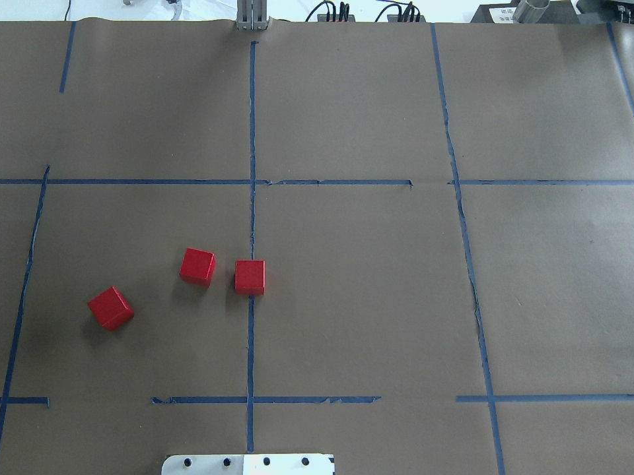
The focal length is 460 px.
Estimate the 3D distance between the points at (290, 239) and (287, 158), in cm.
17.5
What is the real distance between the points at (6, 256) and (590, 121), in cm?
117.5
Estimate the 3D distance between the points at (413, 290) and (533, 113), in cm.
48.4
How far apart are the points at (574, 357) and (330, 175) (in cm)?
52.8
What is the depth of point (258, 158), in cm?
91.7
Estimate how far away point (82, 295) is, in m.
0.814
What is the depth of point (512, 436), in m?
0.740
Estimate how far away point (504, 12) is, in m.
1.098
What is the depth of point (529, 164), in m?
0.915
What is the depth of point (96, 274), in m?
0.829
